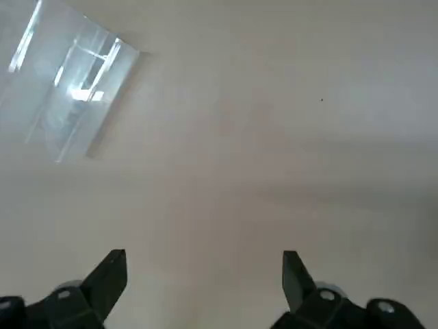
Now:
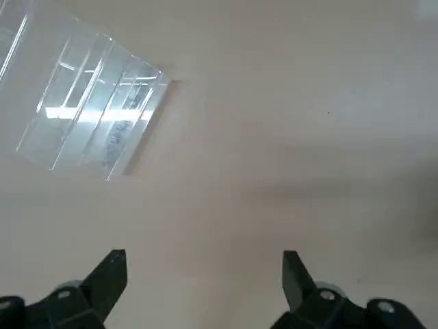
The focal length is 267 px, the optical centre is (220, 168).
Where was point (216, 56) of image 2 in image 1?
[189, 24]
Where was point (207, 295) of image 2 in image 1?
[171, 294]
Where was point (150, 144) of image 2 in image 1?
[113, 125]
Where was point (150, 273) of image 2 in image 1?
hidden
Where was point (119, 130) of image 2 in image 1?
[77, 106]
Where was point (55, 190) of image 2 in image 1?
[11, 170]
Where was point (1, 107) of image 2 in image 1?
out of view
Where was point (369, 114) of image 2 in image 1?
[368, 102]
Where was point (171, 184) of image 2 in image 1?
[135, 171]
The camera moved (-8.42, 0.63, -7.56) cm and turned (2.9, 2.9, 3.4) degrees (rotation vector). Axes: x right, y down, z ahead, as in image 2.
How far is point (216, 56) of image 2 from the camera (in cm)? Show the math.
In image 1: (189, 24)
Lens distortion: small
Corrected for the turn = (189, 24) rotated by (-2.9, -2.9, -3.4) degrees = (168, 42)
Parallax in x = 168 - 216 = -48 px
Pixels from centre = 168 - 220 = -52 px
Depth = (focal length * move right - pixels from centre * move ahead) / parallax = (267 * (-8.42) - (-52) * (-7.56)) / (-48) = (-2248.14 - 393.12) / (-48) = -2641.26 / (-48) = 55.0 cm
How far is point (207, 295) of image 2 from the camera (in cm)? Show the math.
In image 1: (171, 294)
Lens distortion: small
Corrected for the turn = (171, 294) rotated by (-2.9, -2.9, -3.4) degrees = (164, 316)
Parallax in x = 164 - 207 = -43 px
Pixels from centre = 164 - 220 = -56 px
Depth = (focal length * move right - pixels from centre * move ahead) / parallax = (267 * (-8.42) - (-56) * (-7.56)) / (-43) = (-2248.14 - 423.36) / (-43) = -2671.5 / (-43) = 62.1 cm
